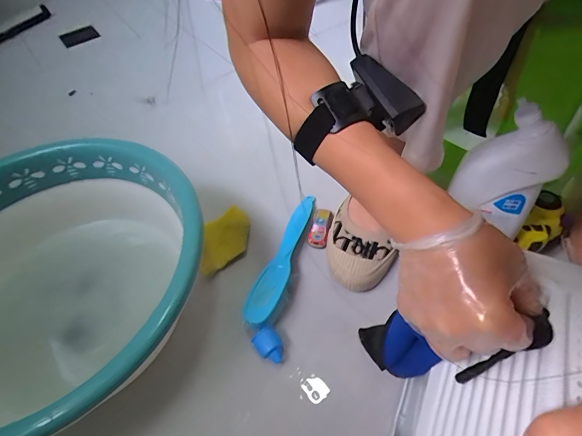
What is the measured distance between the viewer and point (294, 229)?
527mm

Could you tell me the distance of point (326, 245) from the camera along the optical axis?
503mm

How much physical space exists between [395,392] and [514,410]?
168 millimetres

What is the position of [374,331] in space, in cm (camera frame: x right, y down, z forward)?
(10.2, 13.8, 43.4)

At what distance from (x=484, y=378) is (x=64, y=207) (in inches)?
22.14

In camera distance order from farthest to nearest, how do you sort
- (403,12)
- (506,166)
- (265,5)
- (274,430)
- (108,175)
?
(108,175), (274,430), (506,166), (265,5), (403,12)

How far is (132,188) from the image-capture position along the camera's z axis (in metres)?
0.537

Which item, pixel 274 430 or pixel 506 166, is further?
pixel 274 430

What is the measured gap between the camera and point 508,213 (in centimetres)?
39.8

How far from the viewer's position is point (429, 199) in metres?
0.247

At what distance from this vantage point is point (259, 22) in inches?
10.72

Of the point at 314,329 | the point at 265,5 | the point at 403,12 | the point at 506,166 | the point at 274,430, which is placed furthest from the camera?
the point at 314,329

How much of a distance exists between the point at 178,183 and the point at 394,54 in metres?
0.291

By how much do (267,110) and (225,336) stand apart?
0.298 meters

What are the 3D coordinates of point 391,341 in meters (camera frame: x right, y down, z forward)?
(0.103, 0.127, 0.366)

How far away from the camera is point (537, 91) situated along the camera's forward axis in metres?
0.415

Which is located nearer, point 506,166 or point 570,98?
point 506,166

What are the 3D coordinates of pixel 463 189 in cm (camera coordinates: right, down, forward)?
(18.9, -3.1, 39.2)

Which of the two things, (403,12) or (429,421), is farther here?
(429,421)

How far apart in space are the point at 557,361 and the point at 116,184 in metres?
0.533

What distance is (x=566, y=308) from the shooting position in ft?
0.852

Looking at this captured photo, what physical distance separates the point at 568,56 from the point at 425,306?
13.63 inches

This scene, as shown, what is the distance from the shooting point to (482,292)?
22.3 cm
